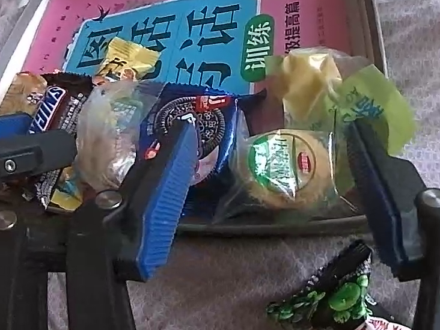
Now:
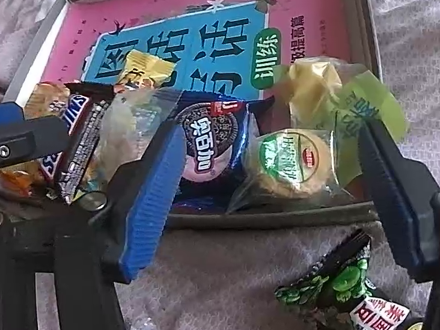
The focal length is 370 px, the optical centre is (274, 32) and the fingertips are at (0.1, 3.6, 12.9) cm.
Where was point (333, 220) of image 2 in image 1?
[329, 231]
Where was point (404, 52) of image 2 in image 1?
[409, 44]
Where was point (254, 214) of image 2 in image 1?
[243, 224]
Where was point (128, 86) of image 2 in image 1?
[109, 78]
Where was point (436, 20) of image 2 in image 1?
out of view
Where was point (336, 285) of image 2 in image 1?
[334, 304]
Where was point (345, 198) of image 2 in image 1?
[344, 209]
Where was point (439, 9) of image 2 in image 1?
out of view
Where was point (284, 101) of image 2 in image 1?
[276, 96]
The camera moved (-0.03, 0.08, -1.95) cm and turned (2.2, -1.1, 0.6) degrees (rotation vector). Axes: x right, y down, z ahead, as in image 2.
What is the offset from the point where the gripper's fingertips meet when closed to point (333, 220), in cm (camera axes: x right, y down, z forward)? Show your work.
Match in image 1: (329, 231)
Lens distortion: large, but it has little effect on this depth
With the camera's turn undone = (329, 231) rotated by (-2.2, 1.1, -0.6) degrees = (340, 250)
Disparity in y = 250 - 220 = 30 px
Pixels from centre = 250 - 32 = 218 px
Depth = (focal length · move down - pixels from centre · move ahead) / disparity = (370 · 0.08 - 218 · (-1.95)) / 30 = (29.6 - (-425.1)) / 30 = 454.7 / 30 = 15.2 cm
Right of the camera ≈ 2.7 cm
Down from the camera ≈ 8.6 cm
From the fingertips = (right, down, depth) - fingertips = (2.7, 8.6, 15.2) - (0.1, 3.6, 12.9) = (2.6, 5.0, 2.3) cm
Between the fingers? no
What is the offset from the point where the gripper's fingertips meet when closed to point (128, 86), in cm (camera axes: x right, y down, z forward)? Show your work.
Match in image 1: (109, 78)
Lens distortion: too large to triangulate
Estimated depth ≈ 22.5 cm
Right of the camera ≈ -9.5 cm
Down from the camera ≈ 3.6 cm
From the fingertips = (right, down, depth) - fingertips = (-9.5, 3.6, 22.5) - (0.1, 3.6, 12.9) = (-9.6, 0.0, 9.6) cm
Between the fingers? no
